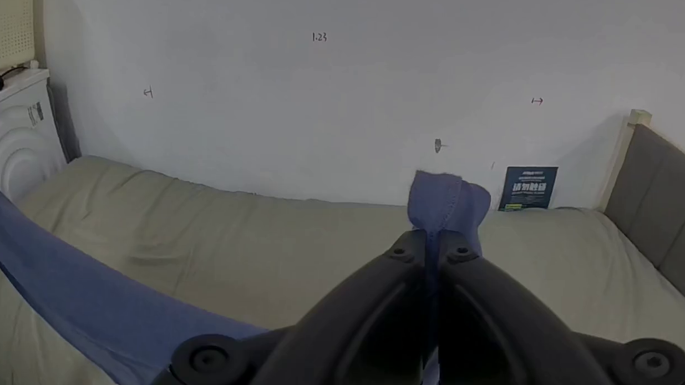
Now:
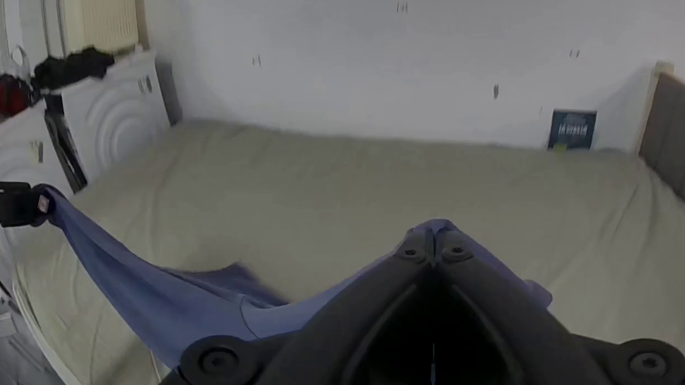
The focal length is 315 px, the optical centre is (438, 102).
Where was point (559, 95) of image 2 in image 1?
[514, 149]
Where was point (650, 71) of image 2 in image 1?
[622, 121]
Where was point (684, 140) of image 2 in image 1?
[668, 209]
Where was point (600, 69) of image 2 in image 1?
[566, 119]
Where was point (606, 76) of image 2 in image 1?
[571, 127]
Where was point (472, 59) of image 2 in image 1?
[409, 107]
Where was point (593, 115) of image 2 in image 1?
[553, 171]
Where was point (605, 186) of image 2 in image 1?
[575, 266]
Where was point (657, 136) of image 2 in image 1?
[630, 197]
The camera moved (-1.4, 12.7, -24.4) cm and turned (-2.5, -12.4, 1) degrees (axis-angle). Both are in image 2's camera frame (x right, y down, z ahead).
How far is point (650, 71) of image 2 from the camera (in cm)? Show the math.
Same point in image 1: (622, 121)
Lens distortion: too large to triangulate
Estimated depth ≈ 103.7 cm
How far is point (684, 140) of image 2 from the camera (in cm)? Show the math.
Same point in image 1: (668, 209)
Lens distortion: too large to triangulate
Estimated depth ≈ 75.8 cm
